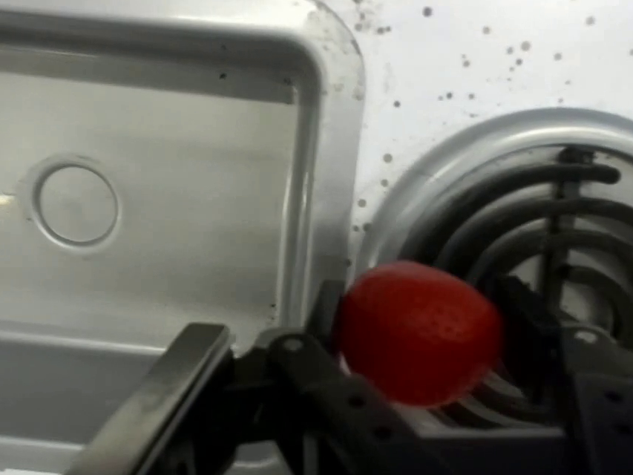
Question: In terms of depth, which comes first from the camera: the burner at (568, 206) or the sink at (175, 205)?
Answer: That would be the burner.

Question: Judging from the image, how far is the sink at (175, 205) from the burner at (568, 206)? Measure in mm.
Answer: 176 millimetres or so.

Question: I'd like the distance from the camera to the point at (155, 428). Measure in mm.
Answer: The depth is 90 millimetres.

